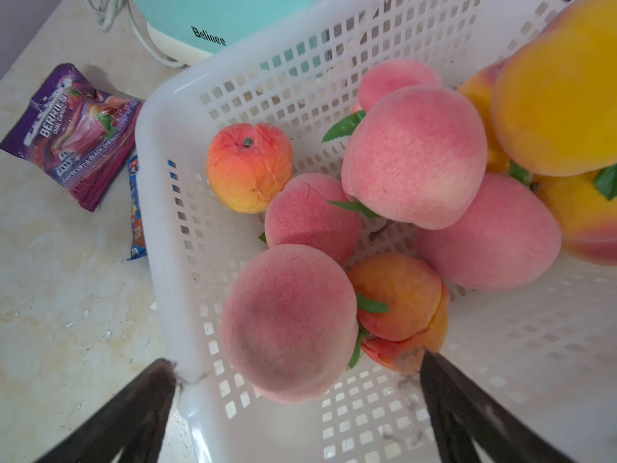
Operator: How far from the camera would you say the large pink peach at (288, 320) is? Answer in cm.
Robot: 12.2 centimeters
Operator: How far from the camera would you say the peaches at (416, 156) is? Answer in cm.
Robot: 13.1 centimeters
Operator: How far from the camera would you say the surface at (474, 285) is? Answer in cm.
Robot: 18.1 centimeters
